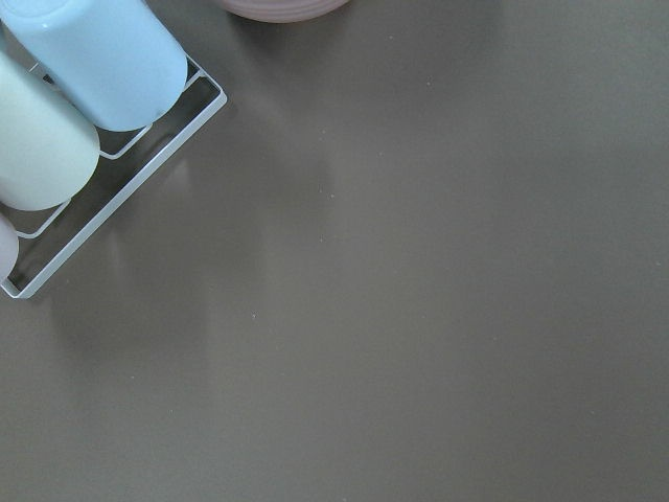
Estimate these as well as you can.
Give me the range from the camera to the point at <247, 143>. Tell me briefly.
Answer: Around 383 mm.
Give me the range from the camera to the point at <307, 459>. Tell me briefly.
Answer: Around 354 mm.
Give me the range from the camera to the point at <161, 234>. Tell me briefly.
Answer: Around 377 mm.
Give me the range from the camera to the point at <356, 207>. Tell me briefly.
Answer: Around 374 mm.
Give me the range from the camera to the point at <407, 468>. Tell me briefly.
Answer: Around 351 mm.
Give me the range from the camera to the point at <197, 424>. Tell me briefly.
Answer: Around 360 mm.
